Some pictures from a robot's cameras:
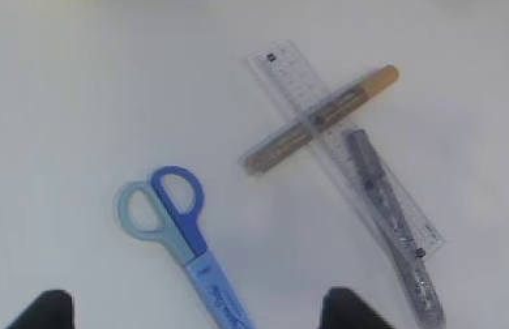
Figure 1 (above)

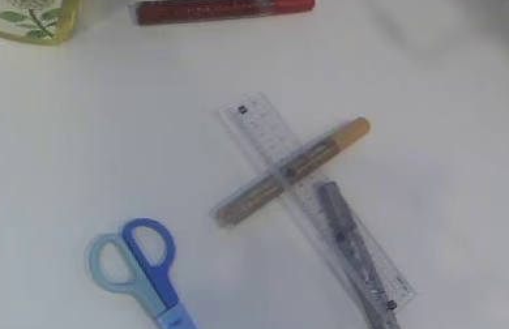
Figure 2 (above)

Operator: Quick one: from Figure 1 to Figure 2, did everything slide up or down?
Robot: down
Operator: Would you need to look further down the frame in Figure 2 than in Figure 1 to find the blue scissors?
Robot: yes
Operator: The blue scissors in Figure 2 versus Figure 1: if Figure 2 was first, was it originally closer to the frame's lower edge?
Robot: yes
